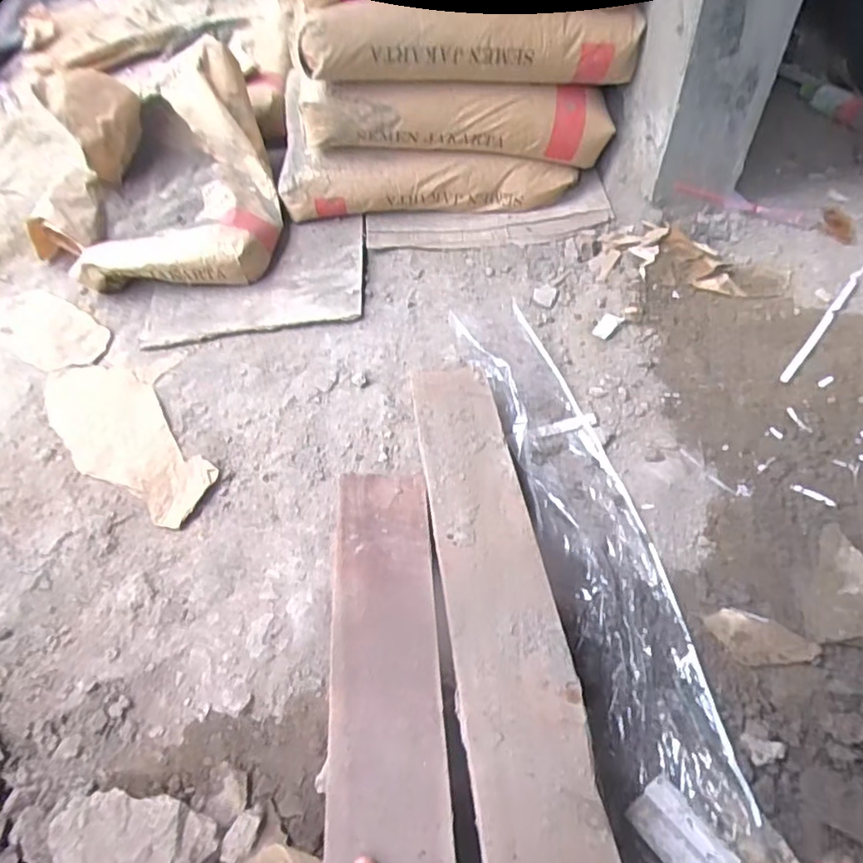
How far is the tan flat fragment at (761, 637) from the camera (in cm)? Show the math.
Endpoints: (702, 618), (818, 657)
Physical size ≈ 13.4 cm
Size in pixels = √((818 − 702)² + (657 − 618)²) = 122 px
Focal length ≈ 600 px
Distance from the camera = focal length × physical size / size in pixels = 600 × 13.4 / 122 = 65.9 cm
